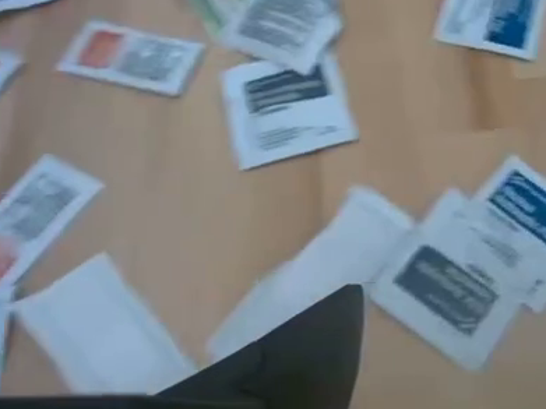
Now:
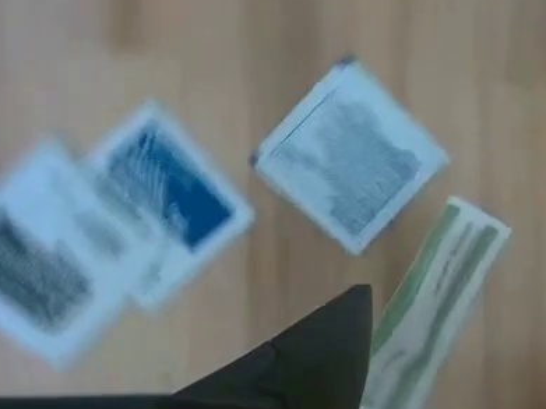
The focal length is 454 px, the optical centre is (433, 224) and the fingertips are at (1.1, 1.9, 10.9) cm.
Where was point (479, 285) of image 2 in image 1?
out of view
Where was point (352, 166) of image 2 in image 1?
out of view
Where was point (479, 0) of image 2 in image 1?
out of view
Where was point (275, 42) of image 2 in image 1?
out of view
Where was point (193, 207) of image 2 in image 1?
out of view
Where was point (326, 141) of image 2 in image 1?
out of view
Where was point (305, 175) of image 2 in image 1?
out of view
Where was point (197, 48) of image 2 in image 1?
[532, 117]
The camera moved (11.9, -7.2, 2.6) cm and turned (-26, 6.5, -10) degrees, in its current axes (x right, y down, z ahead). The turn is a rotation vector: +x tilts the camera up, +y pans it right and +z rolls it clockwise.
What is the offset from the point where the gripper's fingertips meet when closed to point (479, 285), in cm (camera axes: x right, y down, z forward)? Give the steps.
Same point in image 1: out of view, so can't triangulate
Estimated depth ≈ 16.9 cm
Right of the camera = (x - centre x) · depth / focal length = (479 - 433) · 16.9 / 454 = 1.7 cm
Down from the camera = (y - centre y) · depth / focal length = (285 - 224) · 16.9 / 454 = 2.3 cm
From the fingertips = (right, down, depth) - fingertips = (1.7, 2.3, 16.9) - (1.1, 1.9, 10.9) = (0.6, 0.4, 6.0) cm
Would the fingertips close on that exact spot? no
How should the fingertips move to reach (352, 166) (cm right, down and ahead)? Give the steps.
Same point in image 1: out of view, so can't triangulate
Estimated depth ≈ 15.8 cm
Right of the camera = (x - centre x) · depth / focal length = (352 - 433) · 15.8 / 454 = -2.8 cm
Down from the camera = (y - centre y) · depth / focal length = (166 - 224) · 15.8 / 454 = -2.0 cm
From the fingertips = (right, down, depth) - fingertips = (-2.8, -2.0, 15.8) - (1.1, 1.9, 10.9) = (-3.9, -3.9, 4.9) cm
Would the fingertips close on that exact spot? no
